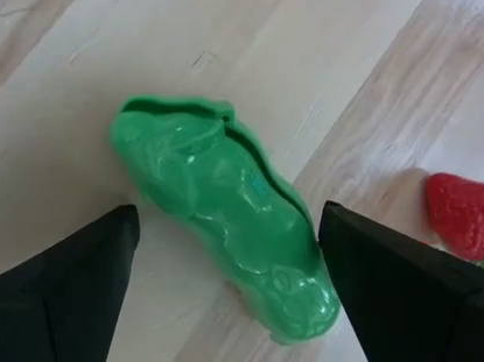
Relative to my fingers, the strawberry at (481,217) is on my right.
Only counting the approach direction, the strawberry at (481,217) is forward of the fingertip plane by 18 millimetres.
